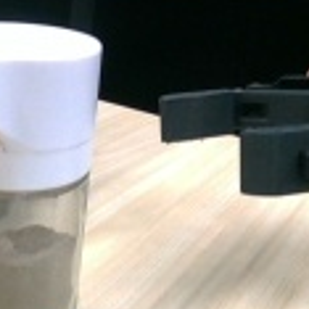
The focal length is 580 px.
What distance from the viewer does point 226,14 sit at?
1.04 metres

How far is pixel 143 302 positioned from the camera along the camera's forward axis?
0.898ft

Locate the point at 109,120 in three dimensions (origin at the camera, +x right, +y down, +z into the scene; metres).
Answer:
(-0.042, -0.031, 0.520)

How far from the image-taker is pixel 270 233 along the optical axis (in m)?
0.36

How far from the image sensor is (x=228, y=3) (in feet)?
3.38

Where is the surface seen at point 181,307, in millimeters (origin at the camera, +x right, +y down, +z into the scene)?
(12, 73, 275)

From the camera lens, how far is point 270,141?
8.03 inches

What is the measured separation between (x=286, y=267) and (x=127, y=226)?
0.300 feet

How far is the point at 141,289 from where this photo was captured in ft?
0.93

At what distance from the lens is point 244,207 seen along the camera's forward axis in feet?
1.28

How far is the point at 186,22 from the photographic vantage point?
3.525 feet

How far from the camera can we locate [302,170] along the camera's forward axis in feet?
0.68

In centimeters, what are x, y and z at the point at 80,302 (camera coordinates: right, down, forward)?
(-3.5, 6.9, 26.6)
